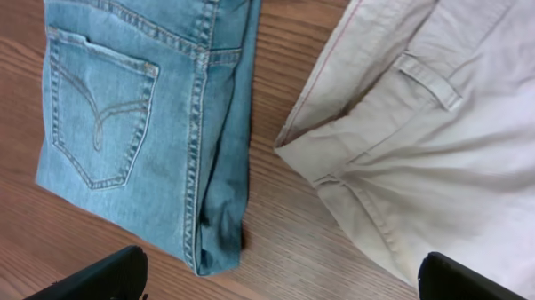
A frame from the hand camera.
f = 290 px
Query: lateral delta fingertips to the folded jeans at pixel (x=142, y=115)
(in inches) Return JSON. Positive means right.
Result: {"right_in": -5.0}
Query: how much further does the gripper need to advance to be level with the folded jeans at pixel (x=142, y=115)
(in inches) Return JSON.
Result: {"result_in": 6.9}
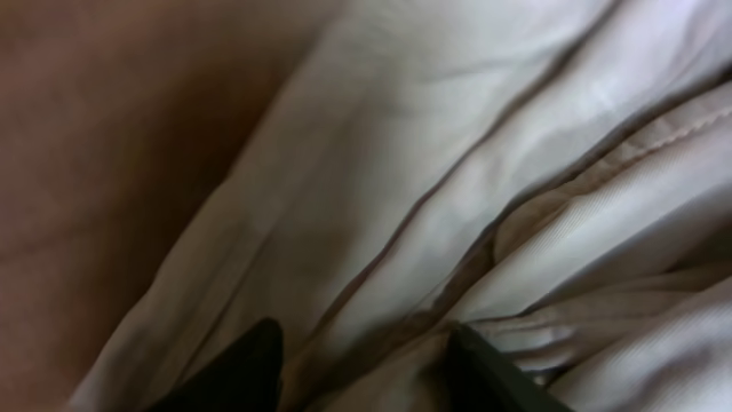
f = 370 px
Query: lateral delta fingertips to the cloth at pixel (x=458, y=172)
(in inches) Return JSON. Use signs: + is right.
Result: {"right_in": 1.0}
Query: how much further does the gripper need to advance to be level with the cloth at pixel (x=458, y=172)
(in inches) Return JSON.
Result: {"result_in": 0.8}
